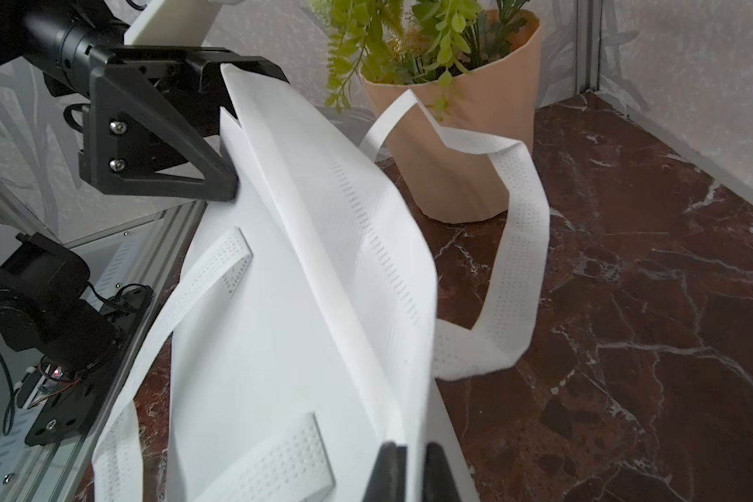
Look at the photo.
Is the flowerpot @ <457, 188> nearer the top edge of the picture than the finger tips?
yes

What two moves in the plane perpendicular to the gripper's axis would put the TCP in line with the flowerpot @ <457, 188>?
right: 5.3 centimeters, then down: 7.0 centimeters

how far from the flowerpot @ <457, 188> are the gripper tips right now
roughly 37.2 centimeters

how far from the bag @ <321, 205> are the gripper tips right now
roughly 9.1 centimeters

